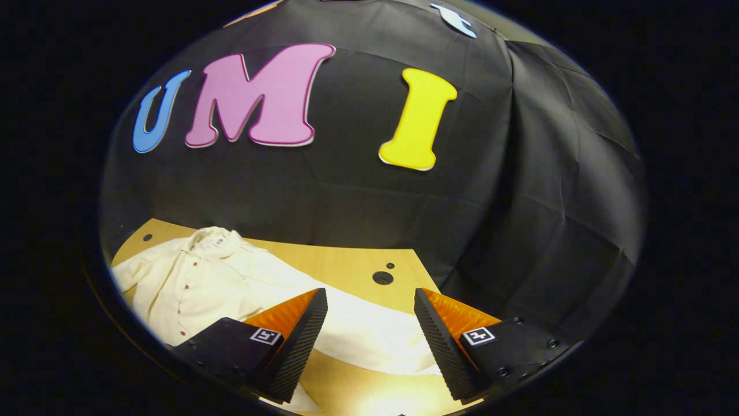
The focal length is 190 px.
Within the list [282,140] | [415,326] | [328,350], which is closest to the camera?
[328,350]

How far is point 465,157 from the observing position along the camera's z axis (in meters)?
0.448

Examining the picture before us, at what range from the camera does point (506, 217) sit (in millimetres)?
472

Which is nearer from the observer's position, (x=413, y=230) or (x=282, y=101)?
(x=282, y=101)

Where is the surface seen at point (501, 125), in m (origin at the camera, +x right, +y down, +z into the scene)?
(0.407, -0.308, 0.407)

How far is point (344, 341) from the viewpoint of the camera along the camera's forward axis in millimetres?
239

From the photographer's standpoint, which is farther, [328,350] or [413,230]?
[413,230]

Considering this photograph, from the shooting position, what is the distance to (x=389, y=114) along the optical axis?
35.3 centimetres

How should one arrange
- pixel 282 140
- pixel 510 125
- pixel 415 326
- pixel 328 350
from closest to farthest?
pixel 328 350 → pixel 415 326 → pixel 282 140 → pixel 510 125

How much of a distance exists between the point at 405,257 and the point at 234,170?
1.783ft

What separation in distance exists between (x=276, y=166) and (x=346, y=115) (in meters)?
0.199

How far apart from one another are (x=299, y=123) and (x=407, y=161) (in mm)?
268

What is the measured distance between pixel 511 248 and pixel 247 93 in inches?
32.75

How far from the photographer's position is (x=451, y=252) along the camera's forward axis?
24.66 inches

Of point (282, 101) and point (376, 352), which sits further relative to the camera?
point (282, 101)

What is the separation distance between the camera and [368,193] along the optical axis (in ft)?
1.500

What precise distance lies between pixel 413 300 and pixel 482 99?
63.1cm

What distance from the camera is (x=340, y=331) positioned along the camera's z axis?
259mm

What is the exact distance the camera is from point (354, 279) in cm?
41.1

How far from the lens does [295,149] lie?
0.357 metres

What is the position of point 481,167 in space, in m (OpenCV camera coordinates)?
(0.333, -0.155, 0.472)

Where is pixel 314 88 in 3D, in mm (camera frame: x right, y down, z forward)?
(-116, -292, 287)

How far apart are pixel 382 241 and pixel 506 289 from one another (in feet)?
1.471
